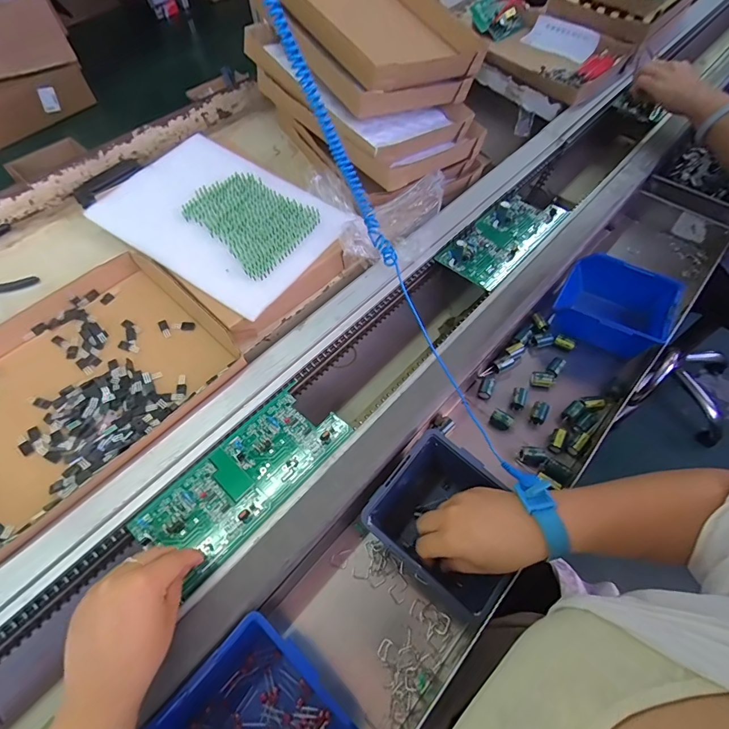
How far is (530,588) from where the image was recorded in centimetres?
48.5

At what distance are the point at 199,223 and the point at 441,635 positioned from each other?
56.1cm

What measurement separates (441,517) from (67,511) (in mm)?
362

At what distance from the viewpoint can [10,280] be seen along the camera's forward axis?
1.767 feet

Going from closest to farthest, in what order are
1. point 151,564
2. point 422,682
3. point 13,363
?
point 151,564, point 422,682, point 13,363

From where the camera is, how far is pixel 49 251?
1.871 feet

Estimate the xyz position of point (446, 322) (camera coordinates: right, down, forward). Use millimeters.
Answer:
(130, -66, 656)

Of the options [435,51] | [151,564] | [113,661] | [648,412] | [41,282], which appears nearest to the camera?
[113,661]

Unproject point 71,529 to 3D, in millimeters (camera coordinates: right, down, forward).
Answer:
(-278, 156, 391)

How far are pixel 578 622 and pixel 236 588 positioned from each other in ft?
0.896

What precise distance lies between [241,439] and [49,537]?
0.630 feet

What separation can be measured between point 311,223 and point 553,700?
1.801 feet

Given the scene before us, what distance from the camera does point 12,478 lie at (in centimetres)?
42.5

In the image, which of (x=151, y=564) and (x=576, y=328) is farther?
(x=576, y=328)

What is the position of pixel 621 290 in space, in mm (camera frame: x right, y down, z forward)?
(363, -105, 584)

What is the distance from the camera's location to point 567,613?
0.307 metres

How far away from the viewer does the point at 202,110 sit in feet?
2.331

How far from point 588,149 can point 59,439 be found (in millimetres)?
1225

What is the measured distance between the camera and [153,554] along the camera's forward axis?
34.5cm

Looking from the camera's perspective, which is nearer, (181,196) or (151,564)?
(151,564)

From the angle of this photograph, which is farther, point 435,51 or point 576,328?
point 435,51

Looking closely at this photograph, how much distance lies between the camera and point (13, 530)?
40.1 cm

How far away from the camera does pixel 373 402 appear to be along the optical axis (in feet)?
1.914
